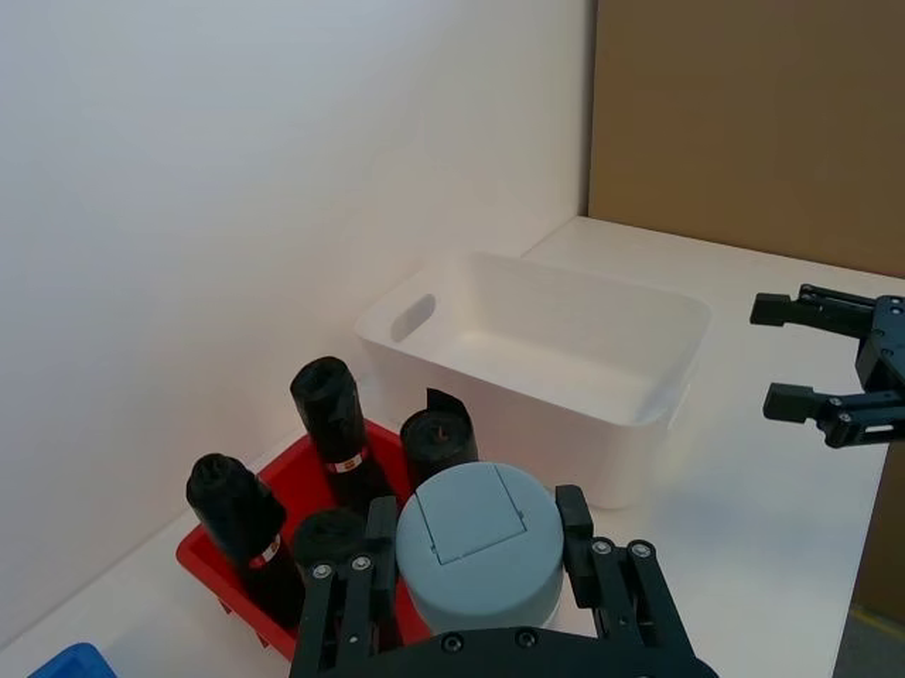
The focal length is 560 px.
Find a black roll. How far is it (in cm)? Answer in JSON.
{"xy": [439, 434], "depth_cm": 34.1}
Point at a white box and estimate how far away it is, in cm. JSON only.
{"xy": [567, 363], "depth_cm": 63.4}
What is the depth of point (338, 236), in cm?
57.1
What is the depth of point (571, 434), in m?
0.428
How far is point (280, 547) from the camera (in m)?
0.378
